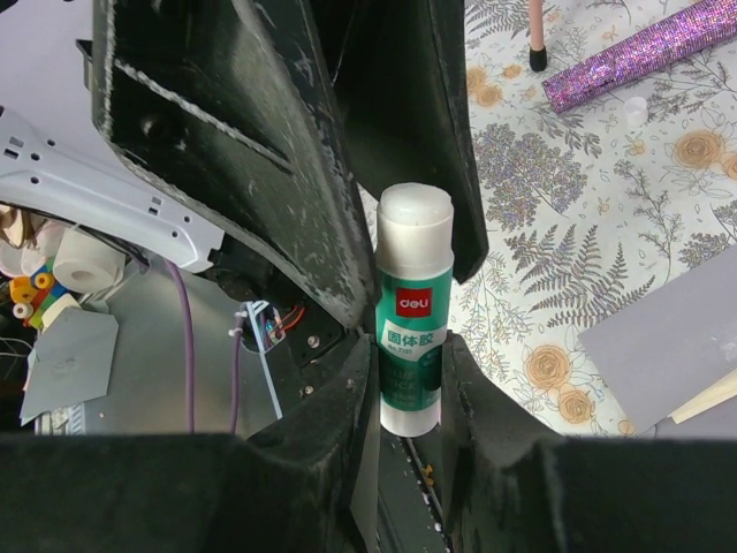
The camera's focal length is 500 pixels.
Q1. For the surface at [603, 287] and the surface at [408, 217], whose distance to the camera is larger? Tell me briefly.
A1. Probably the surface at [603, 287].

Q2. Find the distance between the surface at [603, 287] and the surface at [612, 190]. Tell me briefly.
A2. Best guess: 3.8 inches.

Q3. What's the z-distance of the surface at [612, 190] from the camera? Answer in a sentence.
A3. Its depth is about 17.7 inches.

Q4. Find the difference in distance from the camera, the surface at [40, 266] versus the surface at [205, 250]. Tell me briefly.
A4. Around 16.6 inches deeper.

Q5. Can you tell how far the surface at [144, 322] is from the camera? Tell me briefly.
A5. 31.2 inches from the camera.

